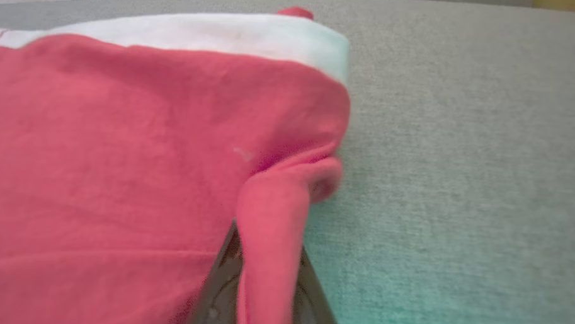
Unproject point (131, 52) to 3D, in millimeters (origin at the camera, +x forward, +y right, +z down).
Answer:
(110, -56, -39)

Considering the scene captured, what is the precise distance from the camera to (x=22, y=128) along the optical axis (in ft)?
0.315

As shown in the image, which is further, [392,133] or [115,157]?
[392,133]

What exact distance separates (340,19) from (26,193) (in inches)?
7.04

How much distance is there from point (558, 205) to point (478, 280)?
47mm

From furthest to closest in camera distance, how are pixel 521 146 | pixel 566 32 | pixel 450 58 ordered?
1. pixel 566 32
2. pixel 450 58
3. pixel 521 146

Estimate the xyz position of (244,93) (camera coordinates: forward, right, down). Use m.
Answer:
(0.101, -0.014, -0.022)

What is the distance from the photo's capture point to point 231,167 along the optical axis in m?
0.102

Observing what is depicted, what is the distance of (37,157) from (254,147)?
0.069 meters

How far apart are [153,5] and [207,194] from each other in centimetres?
17.4

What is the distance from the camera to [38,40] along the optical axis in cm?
11.4

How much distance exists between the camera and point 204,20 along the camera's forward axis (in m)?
0.118

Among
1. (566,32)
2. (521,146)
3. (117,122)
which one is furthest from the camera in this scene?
(566,32)

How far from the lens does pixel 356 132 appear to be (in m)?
0.134

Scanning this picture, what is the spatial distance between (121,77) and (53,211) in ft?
0.174

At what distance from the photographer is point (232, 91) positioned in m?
0.102

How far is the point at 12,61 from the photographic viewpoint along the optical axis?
0.365 feet

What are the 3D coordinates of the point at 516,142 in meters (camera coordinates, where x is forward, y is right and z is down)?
(0.135, 0.093, -0.008)

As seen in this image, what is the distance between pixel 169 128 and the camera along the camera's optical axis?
0.357ft

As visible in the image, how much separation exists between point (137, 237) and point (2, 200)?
4.3 centimetres

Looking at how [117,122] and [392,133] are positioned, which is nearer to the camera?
[117,122]

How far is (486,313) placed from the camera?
3.67 inches

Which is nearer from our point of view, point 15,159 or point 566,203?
point 15,159
